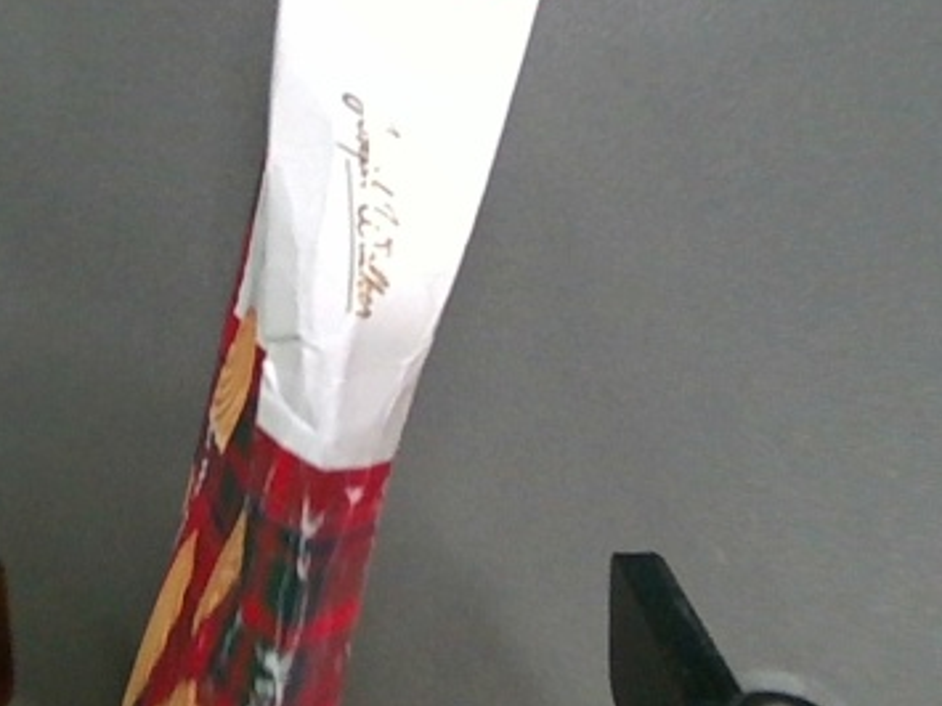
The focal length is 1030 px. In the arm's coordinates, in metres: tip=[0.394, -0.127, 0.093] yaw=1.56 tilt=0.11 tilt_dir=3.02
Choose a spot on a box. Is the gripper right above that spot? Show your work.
Box: at (383, 197)
Where the gripper would land: (300, 566)
Offset right in the image: about 0.013 m
Offset up in the image: about 0.058 m
Image right, in the arm's axes = (cos(yaw), sin(yaw)) = (cos(1.56), sin(1.56)) = (0.011, 1.000)
Image up, in the arm's axes = (-sin(yaw), cos(yaw)) = (-1.000, 0.011)
Move = offset right * image right + offset up * image up = 0.013 * (0.011, 1.000) + 0.058 * (-1.000, 0.011) = (-0.058, 0.014) m
New position = tip + move = (0.394, -0.127) + (-0.058, 0.014) = (0.336, -0.113) m
Distance to move = sqrt((-0.058)^2 + 0.014^2) = 0.060 m
Lined up (within 0.02 m)? 0.060 >= 0.02, so no
